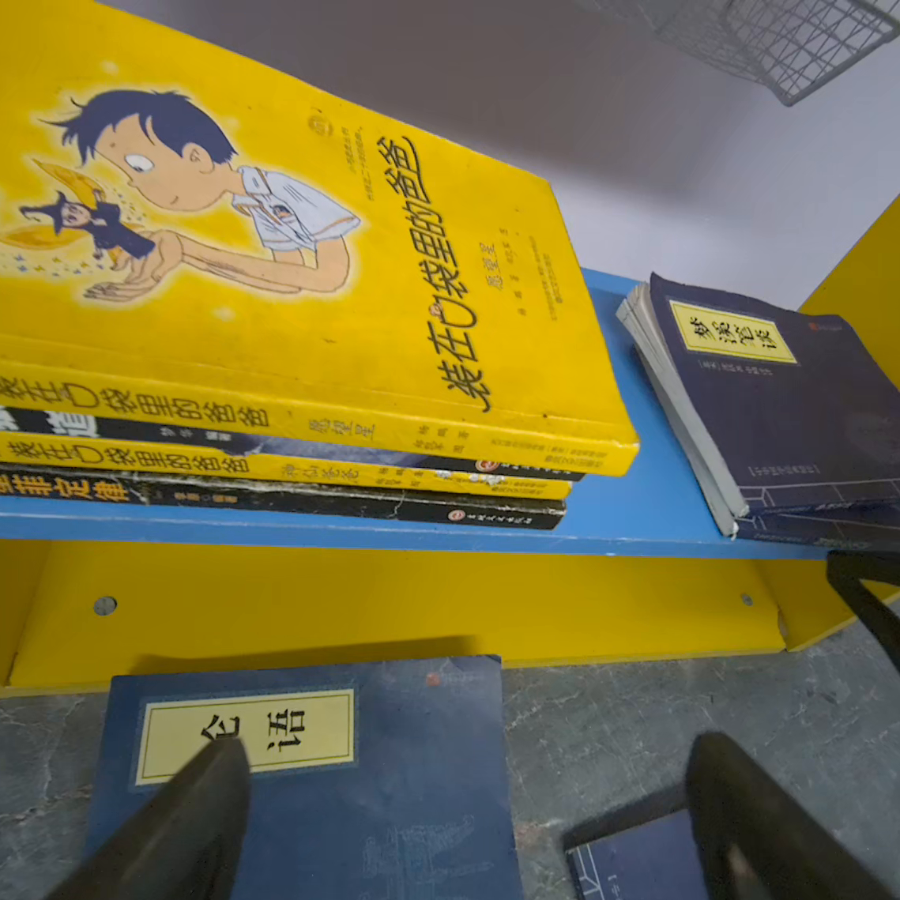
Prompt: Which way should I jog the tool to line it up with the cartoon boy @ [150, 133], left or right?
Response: Left.

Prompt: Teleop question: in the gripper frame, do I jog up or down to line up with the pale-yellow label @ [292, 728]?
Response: Down.

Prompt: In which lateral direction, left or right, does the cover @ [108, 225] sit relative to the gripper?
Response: Left.

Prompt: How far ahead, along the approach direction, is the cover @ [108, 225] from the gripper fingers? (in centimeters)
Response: 9.4 centimeters.

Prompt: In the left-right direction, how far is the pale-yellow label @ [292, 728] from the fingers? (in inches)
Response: Left by 3.1 inches.

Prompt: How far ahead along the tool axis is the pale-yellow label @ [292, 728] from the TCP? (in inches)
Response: 4.4 inches.

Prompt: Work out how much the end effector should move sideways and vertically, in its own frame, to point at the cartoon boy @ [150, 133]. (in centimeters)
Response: Left by 9.5 centimeters, then up by 10.0 centimeters.

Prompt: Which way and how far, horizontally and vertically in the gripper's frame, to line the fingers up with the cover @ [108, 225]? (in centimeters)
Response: Left by 9.4 centimeters, then up by 7.8 centimeters.

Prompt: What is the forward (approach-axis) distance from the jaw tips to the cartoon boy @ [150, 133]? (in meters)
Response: 0.130 meters.

